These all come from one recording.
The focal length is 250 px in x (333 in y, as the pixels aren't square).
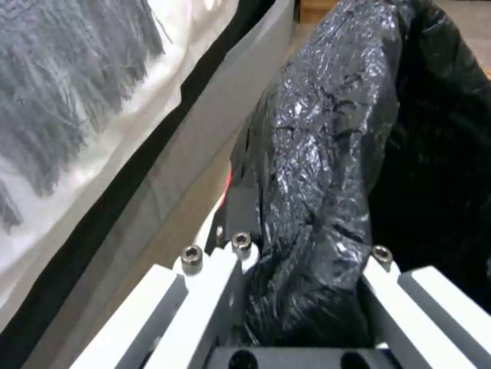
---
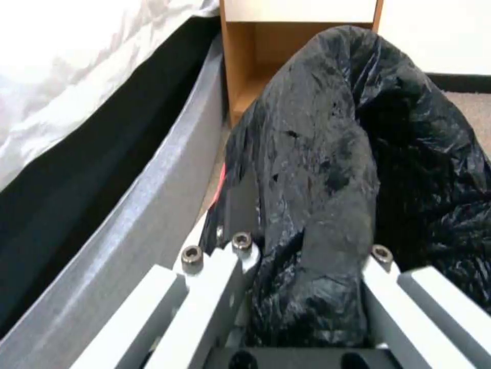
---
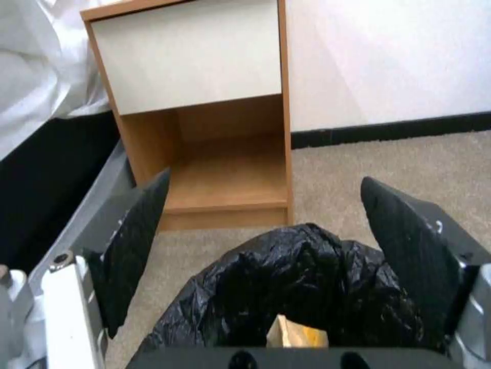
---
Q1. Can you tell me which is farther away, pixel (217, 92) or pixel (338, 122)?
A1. pixel (338, 122)

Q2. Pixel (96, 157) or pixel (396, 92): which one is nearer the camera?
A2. pixel (96, 157)

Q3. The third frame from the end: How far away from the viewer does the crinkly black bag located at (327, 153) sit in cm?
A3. around 9.6 centimetres

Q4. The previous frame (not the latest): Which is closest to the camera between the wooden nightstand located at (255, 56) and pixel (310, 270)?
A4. pixel (310, 270)

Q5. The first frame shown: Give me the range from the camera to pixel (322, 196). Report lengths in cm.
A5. around 9.2 centimetres

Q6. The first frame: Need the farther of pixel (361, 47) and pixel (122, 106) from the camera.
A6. pixel (122, 106)

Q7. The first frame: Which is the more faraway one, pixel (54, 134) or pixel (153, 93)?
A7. pixel (153, 93)

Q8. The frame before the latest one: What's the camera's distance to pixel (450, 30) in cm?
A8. around 81.1 centimetres

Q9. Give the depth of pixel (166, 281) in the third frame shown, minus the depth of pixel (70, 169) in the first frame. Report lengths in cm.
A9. 33.1 centimetres

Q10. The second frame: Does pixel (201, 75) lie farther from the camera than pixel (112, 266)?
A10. yes

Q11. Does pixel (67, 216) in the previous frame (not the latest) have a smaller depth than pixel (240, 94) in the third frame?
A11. yes

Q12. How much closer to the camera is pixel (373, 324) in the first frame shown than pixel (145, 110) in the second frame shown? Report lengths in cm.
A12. 40.6 centimetres

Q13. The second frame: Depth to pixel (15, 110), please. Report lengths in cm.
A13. around 25.0 centimetres

